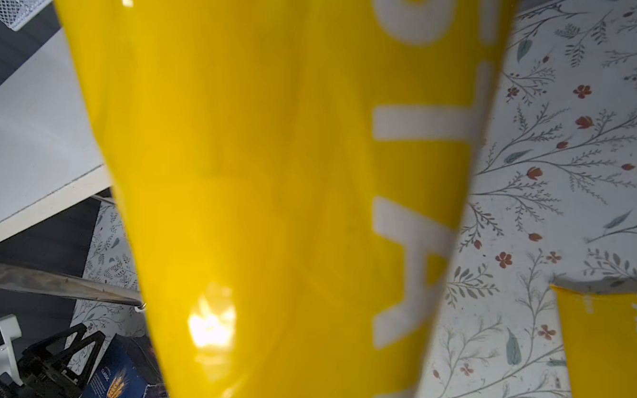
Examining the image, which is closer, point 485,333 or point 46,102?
point 46,102

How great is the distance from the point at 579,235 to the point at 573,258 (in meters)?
0.025

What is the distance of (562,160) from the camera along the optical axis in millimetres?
399

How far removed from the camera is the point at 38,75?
29.6 cm

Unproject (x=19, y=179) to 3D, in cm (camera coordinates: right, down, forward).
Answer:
(-23.0, -1.4, 23.1)

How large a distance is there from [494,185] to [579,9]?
0.804 ft

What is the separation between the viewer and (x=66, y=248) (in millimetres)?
781

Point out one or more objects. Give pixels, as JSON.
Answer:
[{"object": "yellow PASTATIME bag", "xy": [276, 243]}]

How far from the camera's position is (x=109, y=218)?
2.584ft

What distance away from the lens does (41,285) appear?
1.310 ft

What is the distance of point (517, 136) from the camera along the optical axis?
431 mm

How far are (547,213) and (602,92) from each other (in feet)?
0.491

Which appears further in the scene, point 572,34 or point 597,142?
point 572,34

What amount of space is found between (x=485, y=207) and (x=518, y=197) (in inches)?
1.42

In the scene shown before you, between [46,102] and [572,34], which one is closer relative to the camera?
[46,102]

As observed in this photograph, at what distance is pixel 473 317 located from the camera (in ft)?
1.227

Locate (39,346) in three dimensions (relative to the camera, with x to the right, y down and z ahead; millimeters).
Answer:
(-451, 224, 470)

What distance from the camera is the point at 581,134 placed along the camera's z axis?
0.400 m
